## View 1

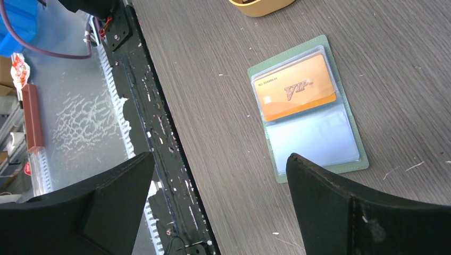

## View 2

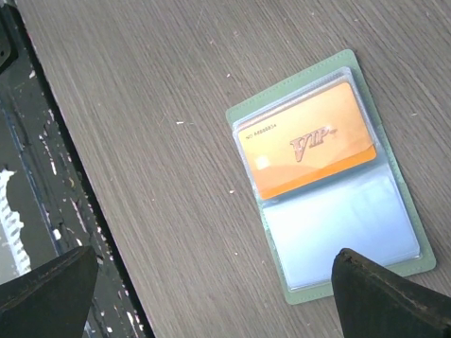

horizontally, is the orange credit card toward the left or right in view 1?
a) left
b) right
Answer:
b
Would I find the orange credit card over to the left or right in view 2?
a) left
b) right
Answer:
b
